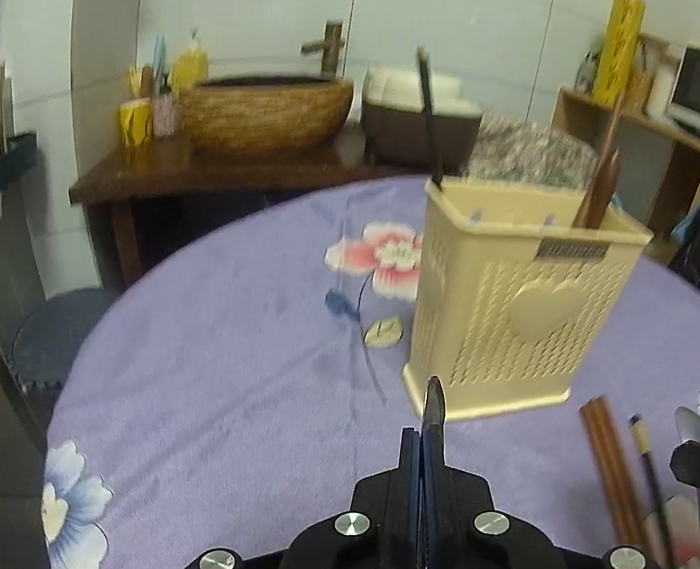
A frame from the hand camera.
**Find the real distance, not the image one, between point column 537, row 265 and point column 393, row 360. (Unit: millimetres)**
About 156 mm

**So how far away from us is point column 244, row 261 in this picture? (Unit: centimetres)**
About 46.6 cm

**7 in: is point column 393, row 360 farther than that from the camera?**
Yes

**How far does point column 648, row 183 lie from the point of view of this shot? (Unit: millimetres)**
About 1054 mm

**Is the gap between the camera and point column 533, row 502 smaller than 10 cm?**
No

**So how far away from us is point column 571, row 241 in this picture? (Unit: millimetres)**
About 221 mm

